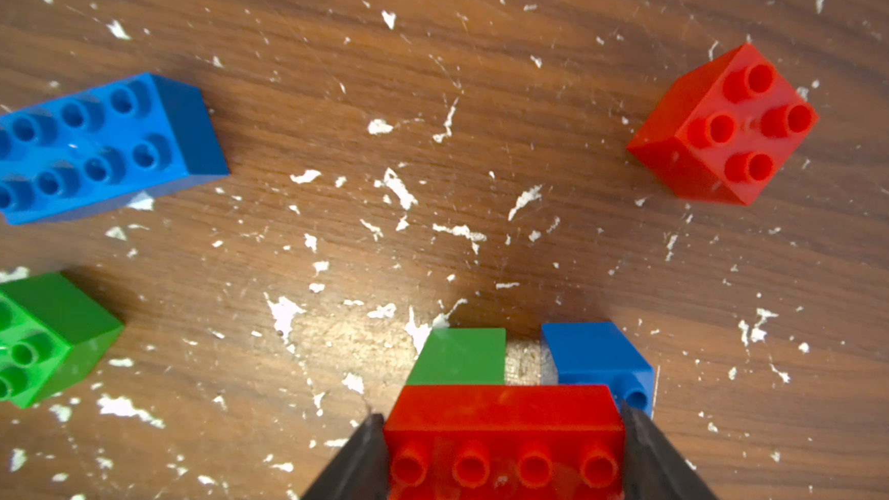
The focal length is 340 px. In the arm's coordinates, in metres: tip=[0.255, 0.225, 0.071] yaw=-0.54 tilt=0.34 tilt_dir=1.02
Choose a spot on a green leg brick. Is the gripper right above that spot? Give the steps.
Green leg brick: pixel (463, 355)
Spot straight below the gripper: (496, 436)
Error right in the picture ≈ -0.011 m
Error up in the picture ≈ 0.007 m
Picture right, in the arm's axes = (cos(yaw), sin(yaw)) = (cos(-0.54), sin(-0.54)) = (0.858, -0.514)
Picture up, in the arm's axes = (-sin(yaw), cos(yaw)) = (0.514, 0.858)
Move = error right * picture right + error up * picture up = -0.011 * (0.858, -0.514) + 0.007 * (0.514, 0.858) = (-0.006, 0.012) m
New position = tip + move = (0.255, 0.225) + (-0.006, 0.012) = (0.249, 0.237) m
Distance to move = sqrt((-0.006)^2 + 0.012^2) = 0.013 m
Lined up (within 0.02 m)? 0.013 < 0.02, so yes
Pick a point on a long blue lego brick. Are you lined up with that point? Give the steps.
Long blue lego brick: pixel (588, 355)
Spot straight below the gripper: (496, 436)
Error right in the picture ≈ 0.033 m
Error up in the picture ≈ 0.009 m
Picture right, in the arm's axes = (cos(yaw), sin(yaw)) = (cos(-0.54), sin(-0.54)) = (0.858, -0.514)
Picture up, in the arm's axes = (-sin(yaw), cos(yaw)) = (0.514, 0.858)
Move = error right * picture right + error up * picture up = 0.033 * (0.858, -0.514) + 0.009 * (0.514, 0.858) = (0.033, -0.009) m
New position = tip + move = (0.255, 0.225) + (0.033, -0.009) = (0.288, 0.216) m
Distance to move = sqrt(0.033^2 + (-0.009)^2) = 0.034 m
Lined up (within 0.02 m)? 0.034 >= 0.02, so no
